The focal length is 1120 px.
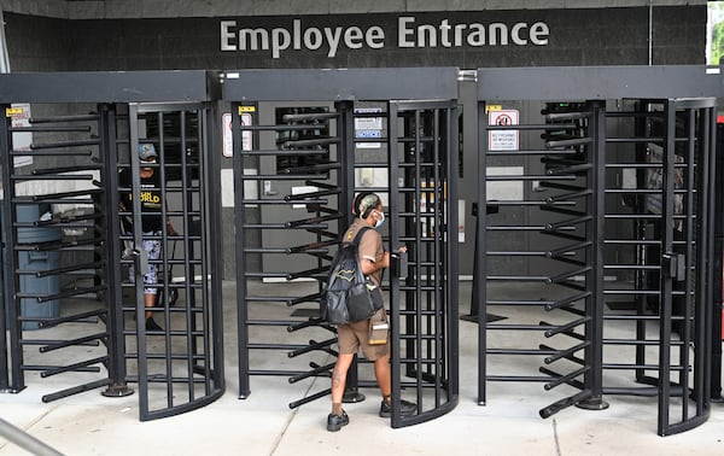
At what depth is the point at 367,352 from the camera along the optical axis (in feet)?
26.0

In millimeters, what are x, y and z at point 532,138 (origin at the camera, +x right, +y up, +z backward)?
(2012, 1060, -13164)

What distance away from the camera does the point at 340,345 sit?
26.1 ft

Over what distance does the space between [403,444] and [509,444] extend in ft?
2.37

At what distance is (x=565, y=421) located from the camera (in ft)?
26.5

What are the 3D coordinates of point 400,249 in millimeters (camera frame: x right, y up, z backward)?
(262, -146, -7703)

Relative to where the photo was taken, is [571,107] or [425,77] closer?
[425,77]

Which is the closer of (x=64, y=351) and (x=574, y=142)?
(x=574, y=142)

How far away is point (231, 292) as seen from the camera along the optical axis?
13180mm

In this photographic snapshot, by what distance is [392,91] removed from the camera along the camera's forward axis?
806cm

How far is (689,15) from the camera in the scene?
41.6ft

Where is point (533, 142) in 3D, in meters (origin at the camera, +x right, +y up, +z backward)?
(2.04, 1.01, -13.23)

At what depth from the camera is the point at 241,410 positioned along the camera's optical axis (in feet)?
27.6

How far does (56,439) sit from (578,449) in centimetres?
361

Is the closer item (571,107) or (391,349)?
(391,349)

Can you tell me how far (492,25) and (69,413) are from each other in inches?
274

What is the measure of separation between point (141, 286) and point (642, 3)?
7350 millimetres

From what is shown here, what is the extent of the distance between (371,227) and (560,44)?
591cm

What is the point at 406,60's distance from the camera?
1312 cm

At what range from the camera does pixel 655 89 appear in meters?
7.78

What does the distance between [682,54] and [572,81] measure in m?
5.42
